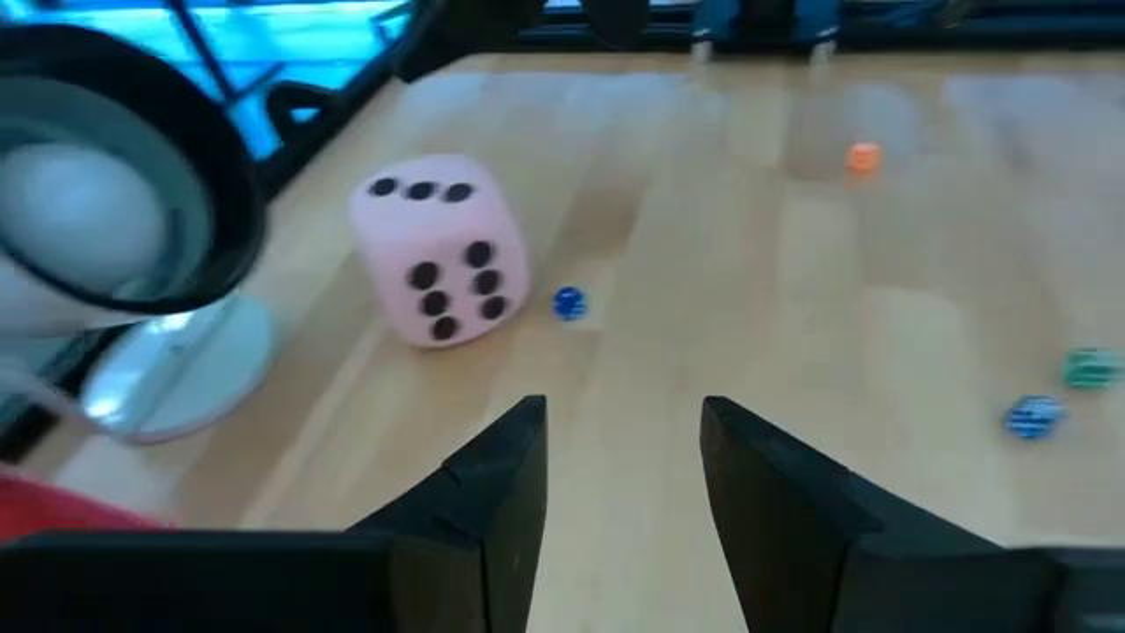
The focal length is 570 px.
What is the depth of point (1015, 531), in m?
0.225
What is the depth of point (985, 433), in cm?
25.5
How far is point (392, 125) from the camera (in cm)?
52.4
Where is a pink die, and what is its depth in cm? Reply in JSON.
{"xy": [436, 255], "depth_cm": 27.7}
